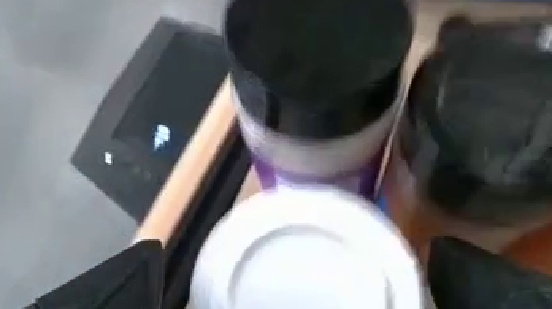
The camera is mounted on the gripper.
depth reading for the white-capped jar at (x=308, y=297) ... 8.5 cm
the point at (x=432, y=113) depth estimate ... 11.4 cm
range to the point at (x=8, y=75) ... 129.4 cm
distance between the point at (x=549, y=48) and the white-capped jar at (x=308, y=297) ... 7.9 cm
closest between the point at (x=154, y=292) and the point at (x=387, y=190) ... the point at (x=154, y=292)
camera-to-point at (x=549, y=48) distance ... 11.7 cm
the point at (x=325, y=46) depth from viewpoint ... 11.5 cm
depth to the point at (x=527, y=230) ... 13.0 cm
